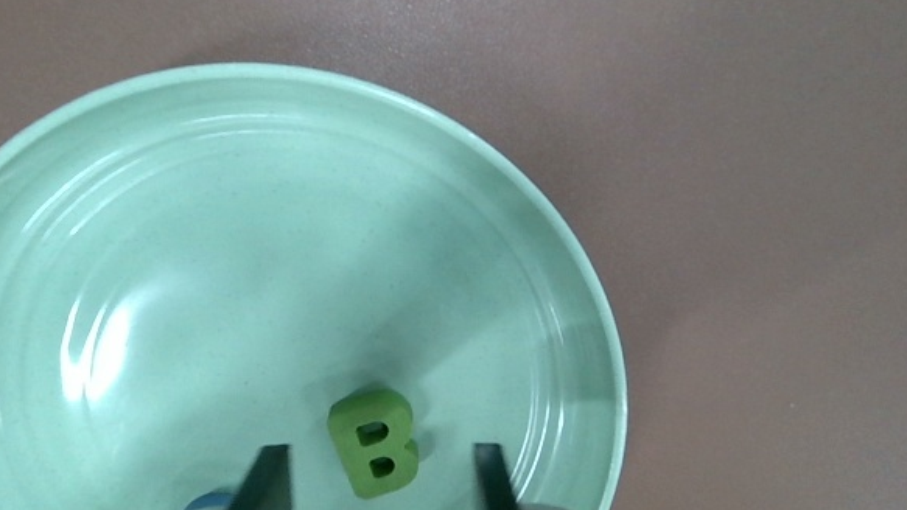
Query: How much does the wrist need to advance for the fingertips to be even with the pale green plate located at [154, 237]?
Result: 1.4cm.
Query: Does the direction the gripper faces take it within 5cm of the pale green plate located at [154, 237]?
a. No
b. Yes
Result: a.
